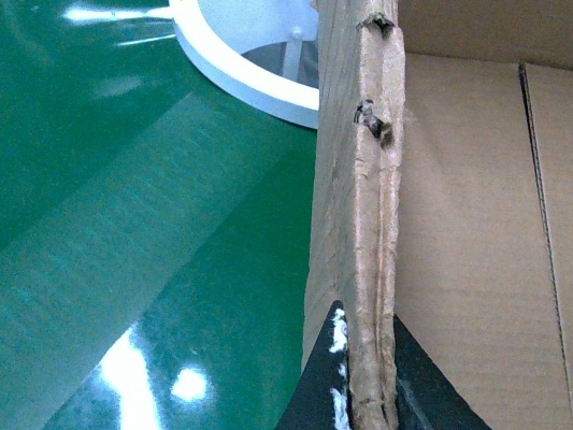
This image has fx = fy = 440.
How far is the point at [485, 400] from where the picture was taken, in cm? Roughly 23.7 centimetres
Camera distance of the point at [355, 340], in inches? Roughly 2.9 inches
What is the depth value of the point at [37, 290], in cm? Roughly 40.3 centimetres
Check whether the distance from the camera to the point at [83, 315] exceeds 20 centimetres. Yep
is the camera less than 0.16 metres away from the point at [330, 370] Yep
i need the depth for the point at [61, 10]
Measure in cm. Roughly 68.4 centimetres
